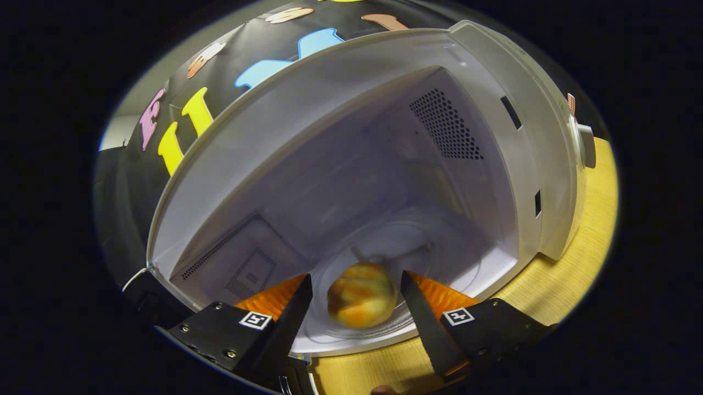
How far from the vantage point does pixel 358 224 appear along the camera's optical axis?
0.297 metres

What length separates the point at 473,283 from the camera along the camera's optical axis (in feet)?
0.389

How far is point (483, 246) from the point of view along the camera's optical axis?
0.142m

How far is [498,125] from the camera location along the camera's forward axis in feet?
0.201

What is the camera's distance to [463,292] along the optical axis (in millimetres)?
118

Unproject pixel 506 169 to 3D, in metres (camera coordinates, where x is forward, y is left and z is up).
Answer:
(0.078, -0.090, 0.024)

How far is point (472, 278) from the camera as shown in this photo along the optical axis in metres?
0.124

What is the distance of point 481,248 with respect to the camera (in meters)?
0.141

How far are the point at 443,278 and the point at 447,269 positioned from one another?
0.012 m

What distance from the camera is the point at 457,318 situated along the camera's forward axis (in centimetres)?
6.0

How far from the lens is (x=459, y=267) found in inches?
5.68

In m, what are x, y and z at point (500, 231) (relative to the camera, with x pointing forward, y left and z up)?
(0.116, -0.124, -0.027)

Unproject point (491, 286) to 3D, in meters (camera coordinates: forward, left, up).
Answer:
(0.105, -0.115, -0.080)
